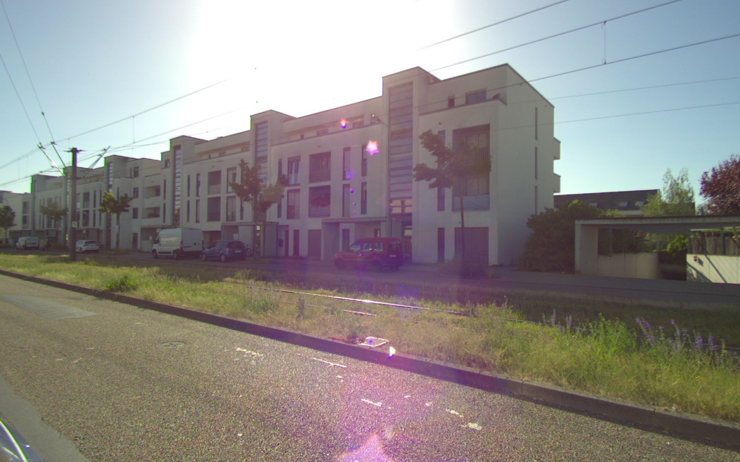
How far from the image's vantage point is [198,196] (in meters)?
46.7

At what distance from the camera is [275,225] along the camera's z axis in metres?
35.2

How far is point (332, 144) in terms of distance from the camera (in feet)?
112

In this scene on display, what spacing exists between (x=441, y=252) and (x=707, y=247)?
15406mm

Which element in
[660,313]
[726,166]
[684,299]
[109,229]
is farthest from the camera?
[109,229]

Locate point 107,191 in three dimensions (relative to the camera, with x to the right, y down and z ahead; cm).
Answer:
(-3296, -488, 5256)

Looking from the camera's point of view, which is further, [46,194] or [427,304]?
[46,194]

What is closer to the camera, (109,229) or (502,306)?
(502,306)

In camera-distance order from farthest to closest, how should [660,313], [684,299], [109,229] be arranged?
1. [109,229]
2. [684,299]
3. [660,313]

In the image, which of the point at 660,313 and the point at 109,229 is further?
the point at 109,229

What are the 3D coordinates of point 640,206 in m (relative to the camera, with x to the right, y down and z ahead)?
(32.08, -2.81, 52.14)

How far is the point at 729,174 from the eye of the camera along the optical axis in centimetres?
2483

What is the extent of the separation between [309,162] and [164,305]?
28361 millimetres

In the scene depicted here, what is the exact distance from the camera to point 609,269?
24.2 metres

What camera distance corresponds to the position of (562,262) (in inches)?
872

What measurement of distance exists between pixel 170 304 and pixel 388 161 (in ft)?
79.1

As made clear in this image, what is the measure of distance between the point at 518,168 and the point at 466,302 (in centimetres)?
2052

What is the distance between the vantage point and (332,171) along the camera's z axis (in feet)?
112

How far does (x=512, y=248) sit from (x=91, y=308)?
2415 cm

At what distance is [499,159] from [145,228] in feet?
126

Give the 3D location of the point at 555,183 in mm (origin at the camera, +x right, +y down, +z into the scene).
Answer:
(15295, -3777, 35849)

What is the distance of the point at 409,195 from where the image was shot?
29962 millimetres

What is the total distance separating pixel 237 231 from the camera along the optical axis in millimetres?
38925
